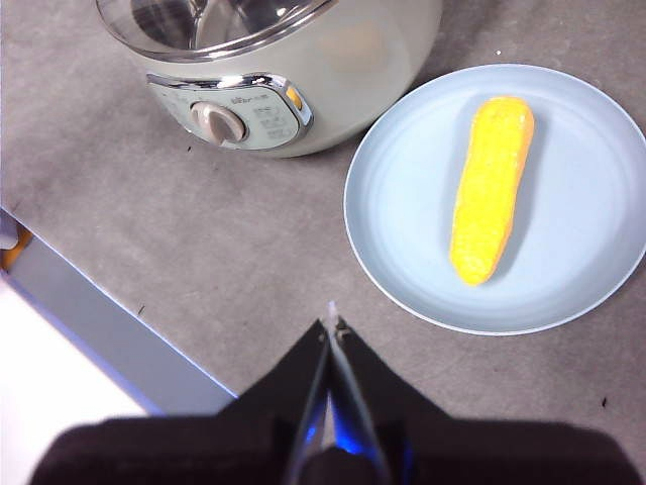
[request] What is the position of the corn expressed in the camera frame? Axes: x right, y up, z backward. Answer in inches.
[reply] [4.5, 3.1, -12.0]
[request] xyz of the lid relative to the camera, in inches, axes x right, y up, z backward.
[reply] [-4.9, 6.7, -14.6]
